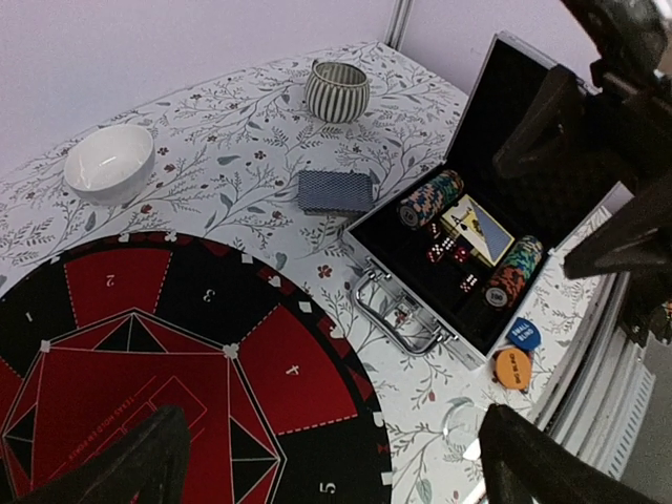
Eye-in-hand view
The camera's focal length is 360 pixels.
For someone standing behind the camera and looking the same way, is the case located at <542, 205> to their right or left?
right
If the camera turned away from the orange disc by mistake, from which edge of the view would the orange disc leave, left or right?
right
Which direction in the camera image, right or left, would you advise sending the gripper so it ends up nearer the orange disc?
right
